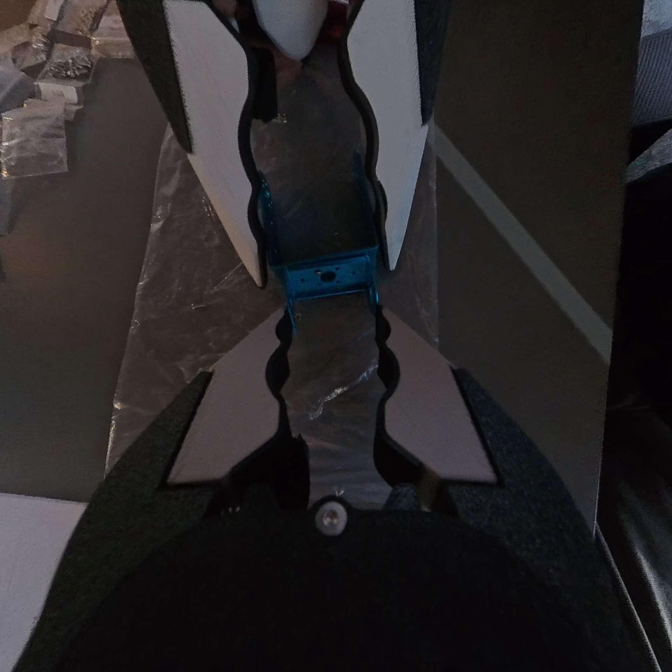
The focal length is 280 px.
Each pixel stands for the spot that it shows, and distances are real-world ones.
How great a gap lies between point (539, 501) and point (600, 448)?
4.65 inches

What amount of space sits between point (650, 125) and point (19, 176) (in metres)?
0.515

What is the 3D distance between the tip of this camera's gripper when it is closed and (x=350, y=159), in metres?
0.100

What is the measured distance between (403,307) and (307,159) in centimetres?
11.3

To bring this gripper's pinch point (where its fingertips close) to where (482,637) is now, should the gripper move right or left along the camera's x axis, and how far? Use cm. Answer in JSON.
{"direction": "right", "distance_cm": 2.0}

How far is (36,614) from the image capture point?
0.140 meters

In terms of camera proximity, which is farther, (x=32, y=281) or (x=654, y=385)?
(x=654, y=385)

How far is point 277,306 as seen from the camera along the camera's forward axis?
162mm

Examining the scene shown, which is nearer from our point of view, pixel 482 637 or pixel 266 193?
pixel 482 637

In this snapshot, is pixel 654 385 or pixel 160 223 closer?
pixel 160 223

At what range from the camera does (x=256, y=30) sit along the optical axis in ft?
0.375

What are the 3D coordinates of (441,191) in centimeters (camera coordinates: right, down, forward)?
(6.3, -8.6, 16.8)

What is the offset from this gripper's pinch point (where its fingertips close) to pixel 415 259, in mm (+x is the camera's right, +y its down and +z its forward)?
(45, -30, 9)

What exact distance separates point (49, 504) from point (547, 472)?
225 millimetres

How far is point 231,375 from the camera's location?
9.0 cm

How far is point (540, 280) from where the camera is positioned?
0.154 m

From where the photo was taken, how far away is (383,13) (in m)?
0.093

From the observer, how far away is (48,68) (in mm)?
207

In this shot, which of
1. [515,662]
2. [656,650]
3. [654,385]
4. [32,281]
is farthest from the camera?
[654,385]

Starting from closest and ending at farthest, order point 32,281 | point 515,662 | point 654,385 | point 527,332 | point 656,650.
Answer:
1. point 515,662
2. point 527,332
3. point 32,281
4. point 656,650
5. point 654,385

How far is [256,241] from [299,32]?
0.275 feet

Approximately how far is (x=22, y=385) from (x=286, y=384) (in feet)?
0.511

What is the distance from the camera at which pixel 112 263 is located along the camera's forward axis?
0.175m

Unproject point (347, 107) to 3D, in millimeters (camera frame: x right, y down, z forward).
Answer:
(7, -149, 184)

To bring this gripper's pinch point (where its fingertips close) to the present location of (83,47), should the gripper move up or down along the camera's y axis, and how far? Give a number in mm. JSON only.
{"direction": "up", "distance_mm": 202}

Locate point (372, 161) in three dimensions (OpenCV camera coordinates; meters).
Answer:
(0.015, -0.072, 0.117)

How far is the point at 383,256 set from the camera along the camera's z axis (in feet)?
0.489
